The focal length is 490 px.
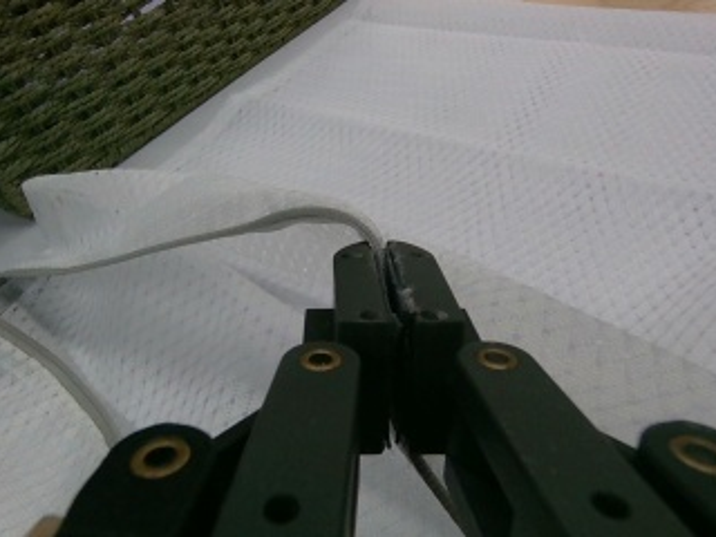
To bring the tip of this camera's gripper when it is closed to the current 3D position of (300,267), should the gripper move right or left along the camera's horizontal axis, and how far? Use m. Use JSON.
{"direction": "left", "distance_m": 0.029}

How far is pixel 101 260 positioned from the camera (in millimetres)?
209

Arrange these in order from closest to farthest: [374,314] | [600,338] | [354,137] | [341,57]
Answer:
[374,314] < [600,338] < [354,137] < [341,57]

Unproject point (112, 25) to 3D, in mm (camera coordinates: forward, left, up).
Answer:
(276, 141, 140)

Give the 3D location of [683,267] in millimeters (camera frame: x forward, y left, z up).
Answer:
(184, -123, 0)

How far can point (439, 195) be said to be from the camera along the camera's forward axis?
234 millimetres

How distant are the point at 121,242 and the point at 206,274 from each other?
0.04 meters

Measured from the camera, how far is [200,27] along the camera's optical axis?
324 millimetres

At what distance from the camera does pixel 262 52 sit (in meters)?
0.37

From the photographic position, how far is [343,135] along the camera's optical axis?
28.4 cm

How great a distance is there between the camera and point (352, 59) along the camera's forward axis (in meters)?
0.35

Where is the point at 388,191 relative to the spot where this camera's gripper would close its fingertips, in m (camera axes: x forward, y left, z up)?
(0.130, -0.007, 0.045)

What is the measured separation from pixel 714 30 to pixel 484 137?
17.5cm

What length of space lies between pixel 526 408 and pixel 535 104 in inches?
9.97

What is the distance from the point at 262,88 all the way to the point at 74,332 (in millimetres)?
213

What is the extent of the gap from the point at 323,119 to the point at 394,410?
24.7 cm

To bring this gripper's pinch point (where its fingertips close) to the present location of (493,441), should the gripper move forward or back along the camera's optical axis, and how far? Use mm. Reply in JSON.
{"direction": "back", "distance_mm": 52}

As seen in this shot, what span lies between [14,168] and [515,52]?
310 mm

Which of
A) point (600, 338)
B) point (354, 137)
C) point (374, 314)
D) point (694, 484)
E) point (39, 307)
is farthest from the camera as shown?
point (354, 137)

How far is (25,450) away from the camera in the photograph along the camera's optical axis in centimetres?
17.2

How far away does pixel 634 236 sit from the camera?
19.7cm

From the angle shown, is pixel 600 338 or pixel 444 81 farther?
pixel 444 81

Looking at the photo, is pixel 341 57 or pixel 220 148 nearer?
pixel 220 148

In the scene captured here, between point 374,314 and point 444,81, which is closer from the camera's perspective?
point 374,314

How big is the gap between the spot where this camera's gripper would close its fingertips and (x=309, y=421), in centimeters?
5.6

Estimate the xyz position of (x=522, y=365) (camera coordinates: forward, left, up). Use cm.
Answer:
(7.2, -2.4, -1.4)

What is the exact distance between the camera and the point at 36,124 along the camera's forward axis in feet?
0.85
